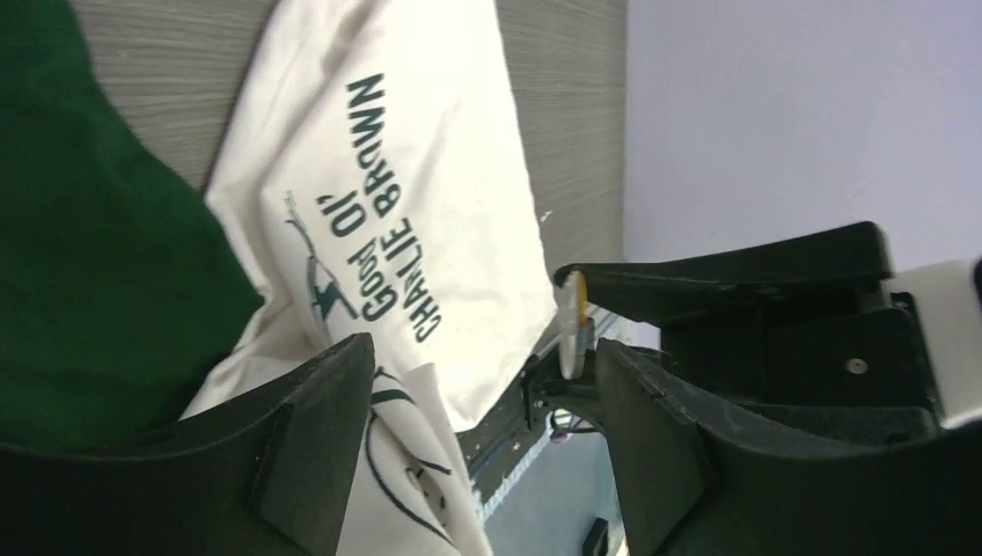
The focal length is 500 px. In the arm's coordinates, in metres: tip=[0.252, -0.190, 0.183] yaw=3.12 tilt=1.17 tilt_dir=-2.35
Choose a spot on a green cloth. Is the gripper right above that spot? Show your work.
Green cloth: pixel (131, 300)
Where the gripper would land: (201, 294)
Error right in the image ≈ -0.025 m
Error up in the image ≈ 0.000 m
Image right, in the arm's axes = (cos(yaw), sin(yaw)) = (cos(3.12), sin(3.12)) = (-1.000, 0.022)
Image up, in the arm's axes = (-sin(yaw), cos(yaw)) = (-0.022, -1.000)
Move = error right × image right + error up × image up = -0.025 × (-1.000, 0.022) + 0.000 × (-0.022, -1.000) = (0.025, -0.001) m
Target = tip + move = (0.252, -0.190) + (0.025, -0.001) = (0.277, -0.191) m
Length of the move = √(0.025² + (-0.001)²) = 0.025 m
Lined up (within 0.02 m)? 0.025 ≥ 0.02, so no
